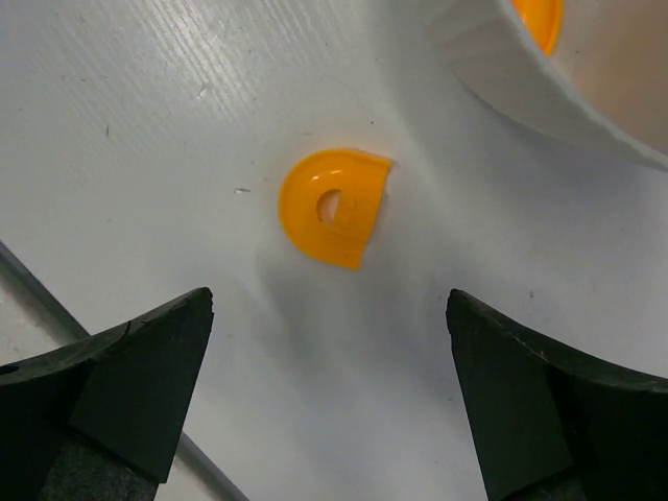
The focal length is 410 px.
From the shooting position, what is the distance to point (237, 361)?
0.673ft

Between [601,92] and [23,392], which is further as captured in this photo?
[601,92]

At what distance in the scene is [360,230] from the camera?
0.561 ft

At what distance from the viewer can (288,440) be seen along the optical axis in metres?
0.224

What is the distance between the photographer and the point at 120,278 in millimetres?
189

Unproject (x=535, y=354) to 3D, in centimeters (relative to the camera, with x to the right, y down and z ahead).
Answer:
(4.1, 2.2, 8.6)

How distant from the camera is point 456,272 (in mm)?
184

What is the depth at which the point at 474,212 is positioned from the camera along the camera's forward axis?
6.82 inches

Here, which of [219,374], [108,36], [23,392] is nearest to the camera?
[23,392]

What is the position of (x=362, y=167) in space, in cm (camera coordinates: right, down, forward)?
(0.8, -3.2, 16.3)

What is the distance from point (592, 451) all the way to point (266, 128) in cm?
14.5

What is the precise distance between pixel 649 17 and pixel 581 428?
15.3cm

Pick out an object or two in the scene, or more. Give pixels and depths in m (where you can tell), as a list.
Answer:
- white dish (522, 84)
- table (157, 125): 0.163 m

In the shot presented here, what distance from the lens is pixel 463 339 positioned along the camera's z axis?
0.420 feet

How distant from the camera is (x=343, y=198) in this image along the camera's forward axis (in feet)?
0.543

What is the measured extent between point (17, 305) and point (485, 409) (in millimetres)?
210

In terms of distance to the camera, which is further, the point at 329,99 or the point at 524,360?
the point at 329,99

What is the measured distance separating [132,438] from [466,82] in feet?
0.489
